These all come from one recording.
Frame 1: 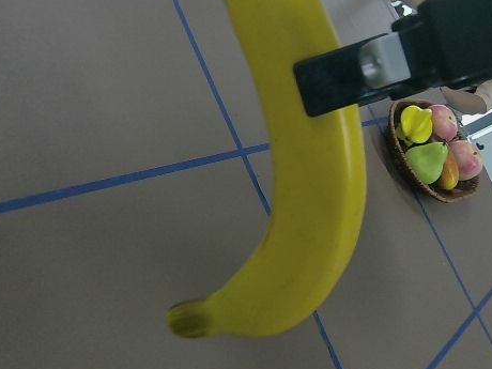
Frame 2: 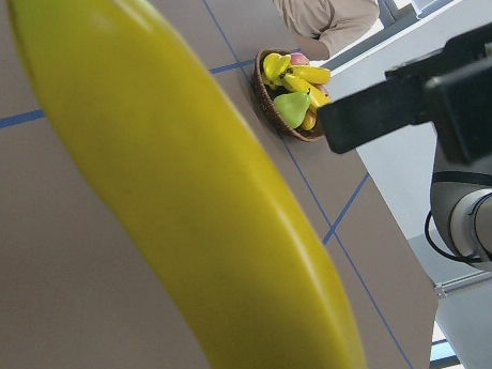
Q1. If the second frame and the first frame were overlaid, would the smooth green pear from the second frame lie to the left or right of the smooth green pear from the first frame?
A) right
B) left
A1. B) left

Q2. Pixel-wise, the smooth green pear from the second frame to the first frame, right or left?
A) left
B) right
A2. B) right

